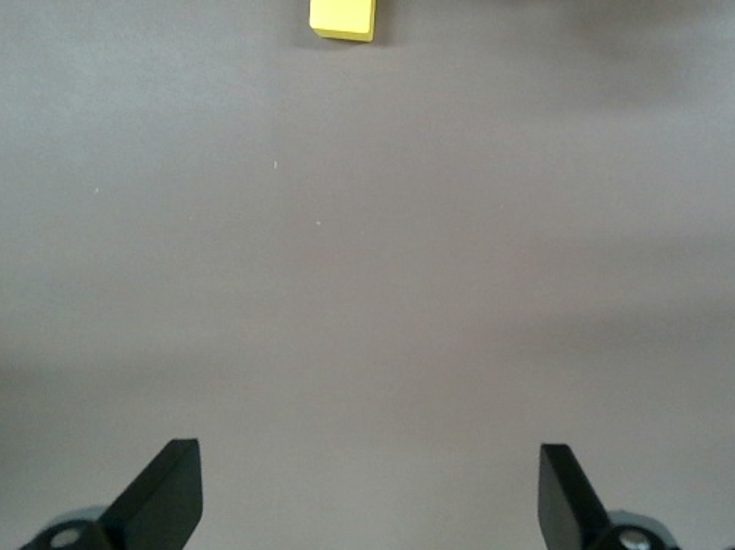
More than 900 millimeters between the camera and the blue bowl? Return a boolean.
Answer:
There isn't a blue bowl in this view.
